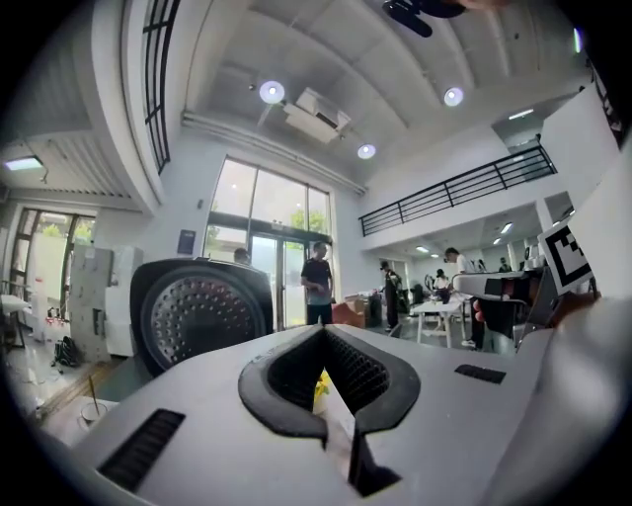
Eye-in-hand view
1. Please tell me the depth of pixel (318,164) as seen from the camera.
about 13.9 feet
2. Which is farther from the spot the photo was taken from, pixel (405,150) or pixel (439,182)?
pixel (405,150)
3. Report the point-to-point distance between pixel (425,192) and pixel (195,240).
about 18.9 feet
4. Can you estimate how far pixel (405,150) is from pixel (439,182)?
about 5.6 feet
